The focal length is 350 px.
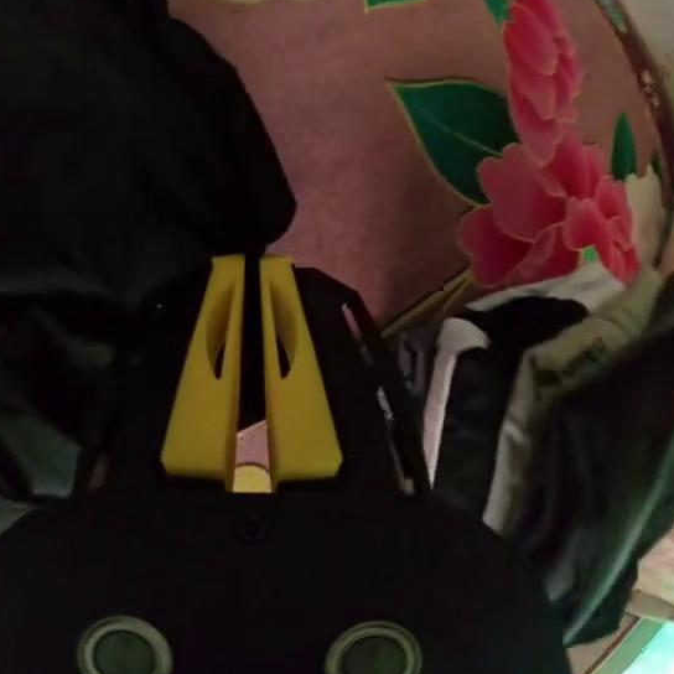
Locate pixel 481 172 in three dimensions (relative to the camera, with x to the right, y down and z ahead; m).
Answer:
(0.159, -0.160, 0.327)

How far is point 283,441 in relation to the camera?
6.9 centimetres

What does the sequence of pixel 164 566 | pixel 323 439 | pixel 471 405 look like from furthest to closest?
pixel 471 405
pixel 323 439
pixel 164 566

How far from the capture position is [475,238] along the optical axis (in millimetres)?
333

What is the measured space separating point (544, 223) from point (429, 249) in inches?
7.30

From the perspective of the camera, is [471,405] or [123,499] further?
[471,405]

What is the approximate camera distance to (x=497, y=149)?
0.333 m

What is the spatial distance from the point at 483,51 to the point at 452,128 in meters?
0.141

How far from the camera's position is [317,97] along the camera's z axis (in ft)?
0.816

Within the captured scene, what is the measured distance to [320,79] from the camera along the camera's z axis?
0.247 m

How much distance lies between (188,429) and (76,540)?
0.031 m

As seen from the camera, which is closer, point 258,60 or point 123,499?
point 123,499

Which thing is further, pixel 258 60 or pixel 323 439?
pixel 258 60

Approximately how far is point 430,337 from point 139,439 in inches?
9.06

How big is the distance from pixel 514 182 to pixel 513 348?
0.241 meters

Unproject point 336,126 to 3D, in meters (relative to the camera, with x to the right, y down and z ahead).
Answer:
(0.007, -0.175, 0.260)

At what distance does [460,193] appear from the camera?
0.319m

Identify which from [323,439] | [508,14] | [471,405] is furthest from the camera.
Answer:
[508,14]

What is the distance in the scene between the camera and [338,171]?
0.876 feet

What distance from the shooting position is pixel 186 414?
0.221ft

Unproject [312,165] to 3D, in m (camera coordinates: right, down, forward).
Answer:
(-0.015, -0.137, 0.257)

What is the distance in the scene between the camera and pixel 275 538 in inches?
1.98

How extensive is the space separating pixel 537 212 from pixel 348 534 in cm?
42.8
